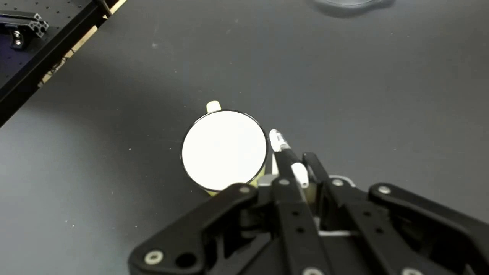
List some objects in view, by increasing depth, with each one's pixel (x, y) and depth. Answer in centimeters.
yellow mug: [222, 148], 30.3 cm
black perforated metal board: [20, 71], 47.9 cm

